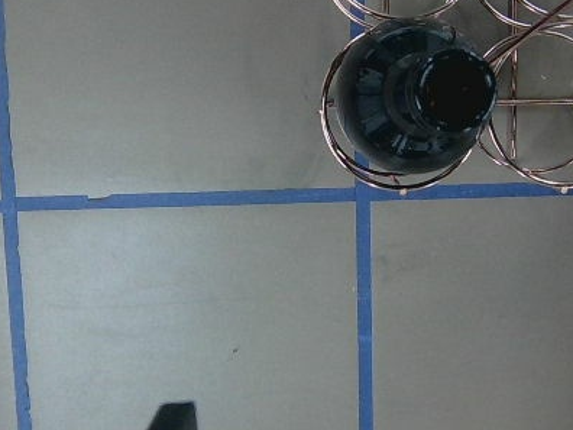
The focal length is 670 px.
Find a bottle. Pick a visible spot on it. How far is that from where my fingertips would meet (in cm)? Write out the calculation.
Where the fingertips would meet: at (398, 412), depth ≈ 16.0 cm
Bottle: at (413, 84), depth ≈ 20.8 cm
Forward = object depth - fingertip depth = 20.8 - 16.0 = 4.8 cm
Right of the fingertips ≈ 0.8 cm
Down from the fingertips ≈ -8.4 cm
Distance = √(forward² + right² + down²) = √(4.8² + 0.8² + (-8.4)²) = 9.7 cm
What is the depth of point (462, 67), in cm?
20.4
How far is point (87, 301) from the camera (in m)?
0.470
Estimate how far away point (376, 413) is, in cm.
48.1
